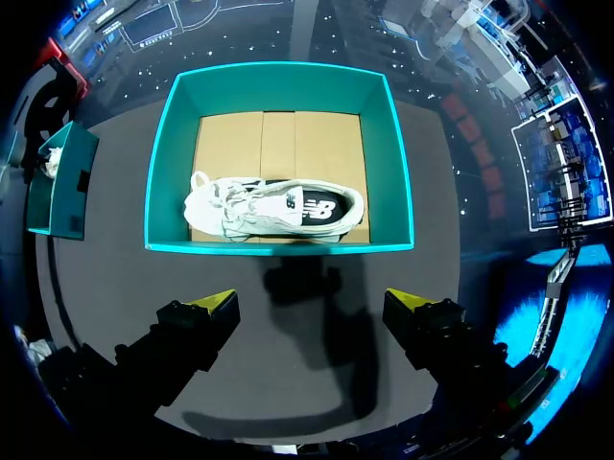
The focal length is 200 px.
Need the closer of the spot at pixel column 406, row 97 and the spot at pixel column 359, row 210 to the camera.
spot at pixel column 359, row 210

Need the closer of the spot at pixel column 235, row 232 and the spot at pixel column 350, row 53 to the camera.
spot at pixel column 235, row 232

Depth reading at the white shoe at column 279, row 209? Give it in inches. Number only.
10.6

